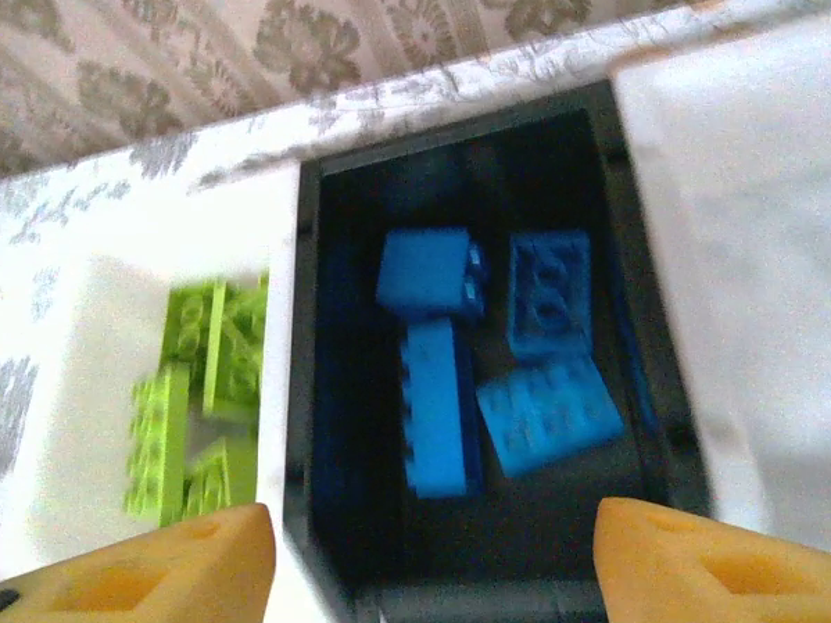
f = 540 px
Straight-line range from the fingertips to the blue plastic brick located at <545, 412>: 12.0 centimetres.
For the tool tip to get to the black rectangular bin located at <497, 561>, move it 2.6 centimetres to the right, 10.3 centimetres down and 8.3 centimetres forward.
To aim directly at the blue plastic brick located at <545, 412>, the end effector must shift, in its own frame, down.
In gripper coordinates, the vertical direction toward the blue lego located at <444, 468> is down.
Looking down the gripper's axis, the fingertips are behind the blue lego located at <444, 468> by 8.9 centimetres.
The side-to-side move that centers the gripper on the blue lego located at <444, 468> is 0.5 centimetres to the right.
